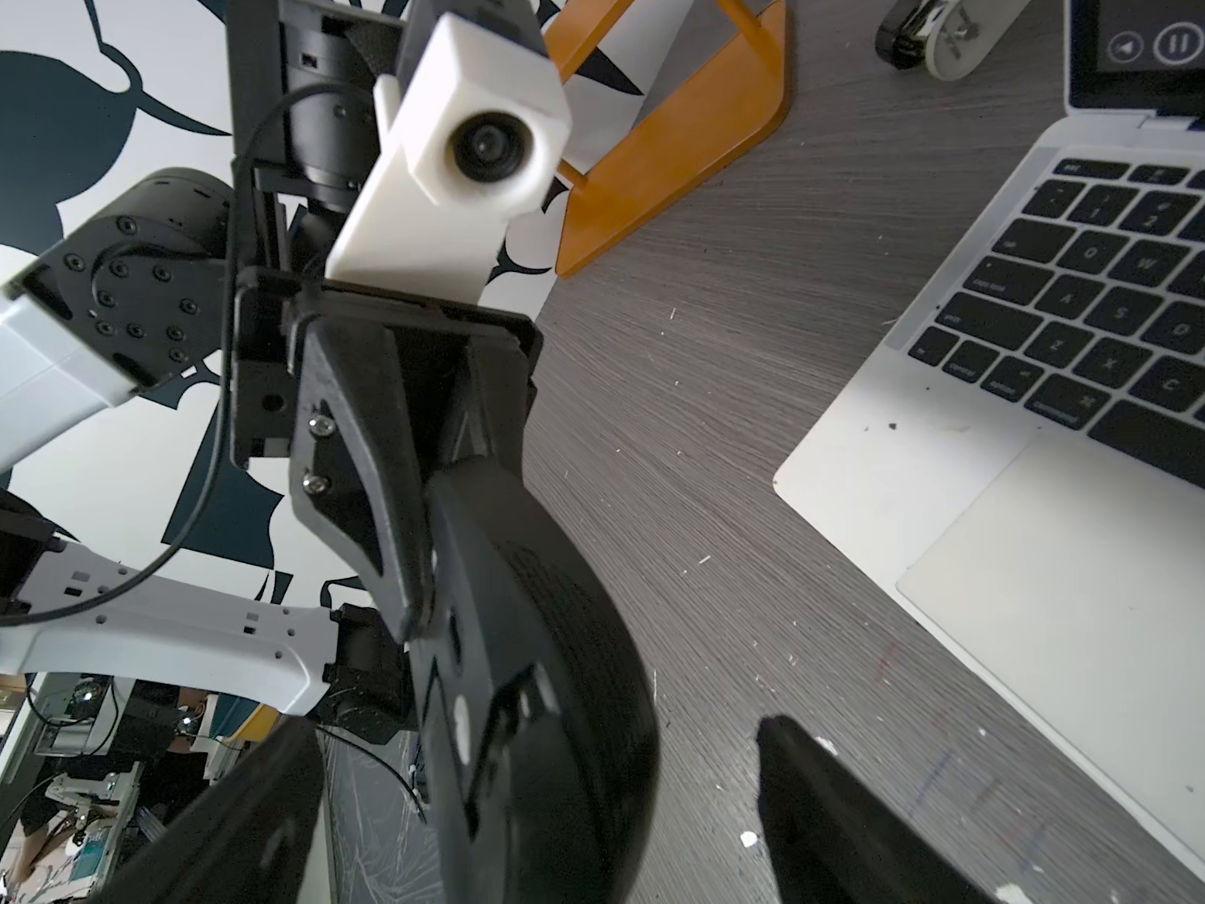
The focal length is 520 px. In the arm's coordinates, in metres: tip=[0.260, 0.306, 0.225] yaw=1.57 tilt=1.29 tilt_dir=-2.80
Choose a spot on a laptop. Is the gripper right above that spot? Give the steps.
Laptop: at (876, 457)
Where the gripper would land: (549, 739)
Error right in the picture ≈ 0.026 m
Error up in the picture ≈ 0.143 m
Picture right, in the arm's axes = (cos(yaw), sin(yaw)) = (cos(1.57), sin(1.57)) = (0.001, 1.000)
Picture up, in the arm's axes = (-sin(yaw), cos(yaw)) = (-1.000, 0.001)
Move = error right × picture right + error up × picture up = 0.026 × (0.001, 1.000) + 0.143 × (-1.000, 0.001) = (-0.143, 0.026) m
New position = tip + move = (0.260, 0.306) + (-0.143, 0.026) = (0.117, 0.332) m
Distance to move = √((-0.143)² + 0.026²) = 0.145 m
Lined up (within 0.02 m)? 0.145 ≥ 0.02, so no
